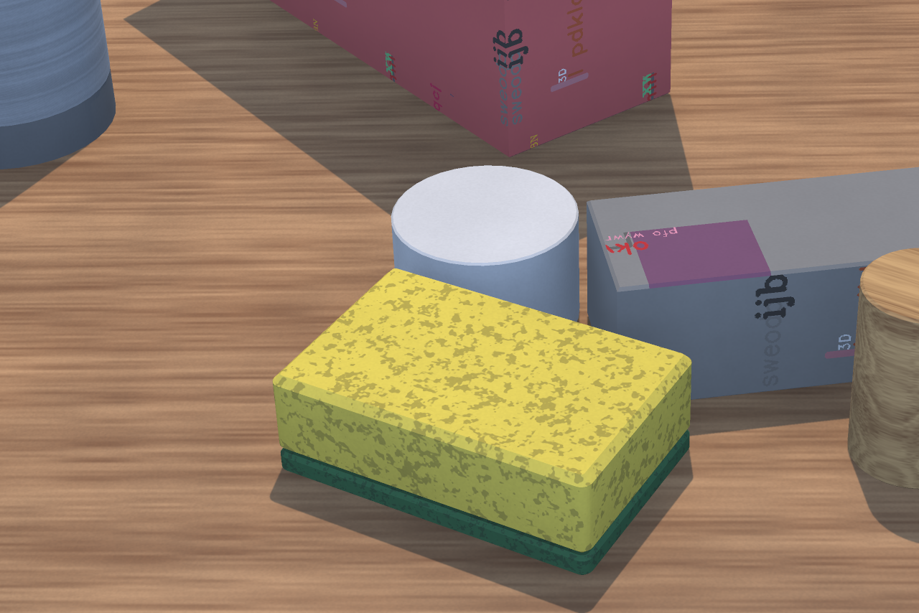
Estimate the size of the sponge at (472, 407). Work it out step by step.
Actual span ~ 9.3 cm
Endpoints: (306, 348), (666, 476)
Span in the image = sqrt((666 - 306)**2 + (476 - 348)**2) = 382 px
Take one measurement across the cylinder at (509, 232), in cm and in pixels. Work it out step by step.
Actual span ~ 5.1 cm
Endpoints: (397, 200), (578, 253)
Span in the image = sqrt((578 - 397)**2 + (253 - 200)**2) = 189 px
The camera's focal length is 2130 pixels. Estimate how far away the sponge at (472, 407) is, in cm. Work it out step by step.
Distance from the camera = focal length * actual span / span in the image = 2130 * 9.3 / 382 = 51.9 cm
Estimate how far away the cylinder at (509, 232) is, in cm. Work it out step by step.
Distance from the camera = focal length * actual span / span in the image = 2130 * 5.1 / 189 = 57.5 cm
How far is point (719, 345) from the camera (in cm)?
53.6
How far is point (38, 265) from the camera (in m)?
0.61
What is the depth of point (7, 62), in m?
0.64
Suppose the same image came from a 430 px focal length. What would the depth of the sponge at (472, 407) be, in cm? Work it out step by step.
Distance from the camera = focal length * actual span / span in the image = 430 * 9.3 / 382 = 10.5 cm
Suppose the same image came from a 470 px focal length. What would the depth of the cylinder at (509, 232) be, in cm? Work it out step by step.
Distance from the camera = focal length * actual span / span in the image = 470 * 5.1 / 189 = 12.7 cm
